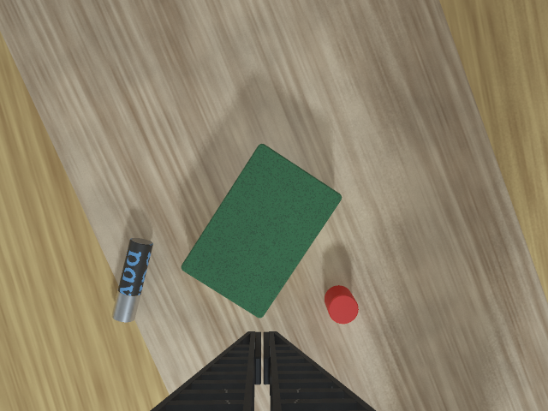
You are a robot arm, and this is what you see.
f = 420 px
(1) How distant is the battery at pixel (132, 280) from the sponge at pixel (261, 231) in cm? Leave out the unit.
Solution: 11.1
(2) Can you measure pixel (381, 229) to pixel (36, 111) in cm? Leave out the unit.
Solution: 29.1
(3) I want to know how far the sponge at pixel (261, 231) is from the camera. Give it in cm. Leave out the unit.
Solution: 30.7
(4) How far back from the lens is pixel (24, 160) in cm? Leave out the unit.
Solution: 33.9
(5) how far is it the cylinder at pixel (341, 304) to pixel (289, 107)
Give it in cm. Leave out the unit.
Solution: 15.9
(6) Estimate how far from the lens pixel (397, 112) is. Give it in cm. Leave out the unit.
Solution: 33.6
